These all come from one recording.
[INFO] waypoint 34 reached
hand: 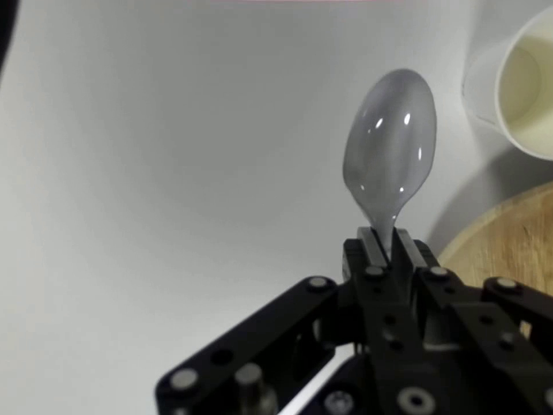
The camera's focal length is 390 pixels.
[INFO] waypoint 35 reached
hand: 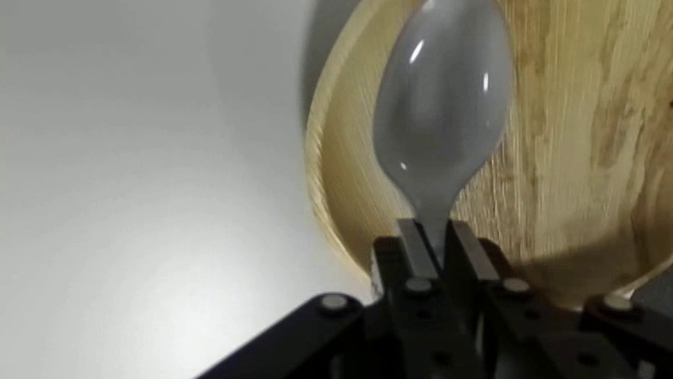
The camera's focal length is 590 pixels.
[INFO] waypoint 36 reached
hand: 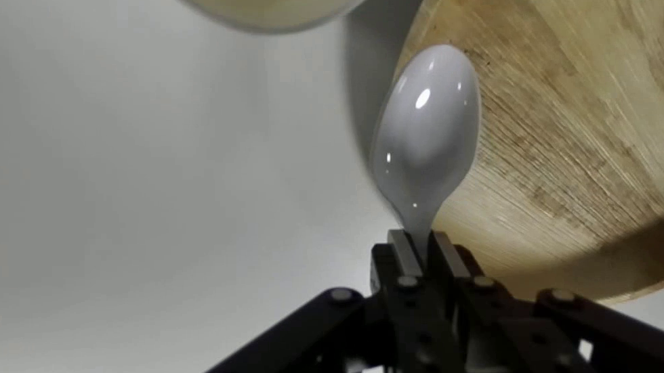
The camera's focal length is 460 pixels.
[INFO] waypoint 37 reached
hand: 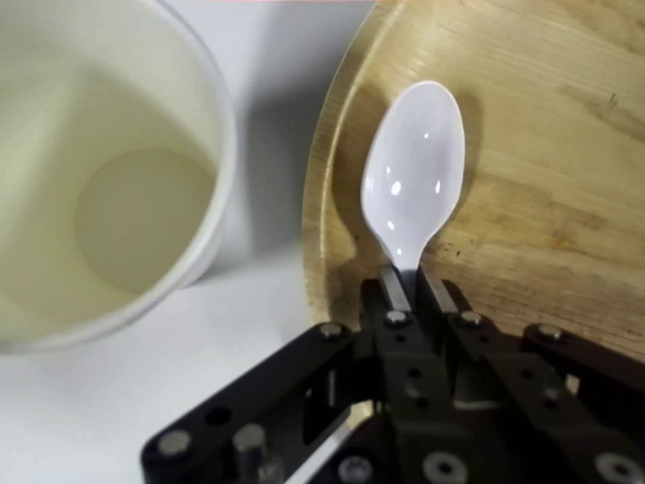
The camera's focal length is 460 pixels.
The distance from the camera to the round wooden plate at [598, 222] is 172 millimetres.
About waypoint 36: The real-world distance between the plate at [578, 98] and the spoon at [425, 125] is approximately 128 millimetres.
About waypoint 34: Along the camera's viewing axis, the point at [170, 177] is 316 millimetres out.
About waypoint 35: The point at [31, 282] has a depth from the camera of 295 millimetres.
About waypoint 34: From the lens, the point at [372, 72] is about 276 millimetres away.
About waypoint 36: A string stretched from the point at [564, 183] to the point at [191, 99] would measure 210 millimetres.
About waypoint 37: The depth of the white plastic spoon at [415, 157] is 161 millimetres.
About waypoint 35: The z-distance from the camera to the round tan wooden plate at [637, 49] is 296 millimetres.
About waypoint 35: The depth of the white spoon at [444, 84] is 166 millimetres.
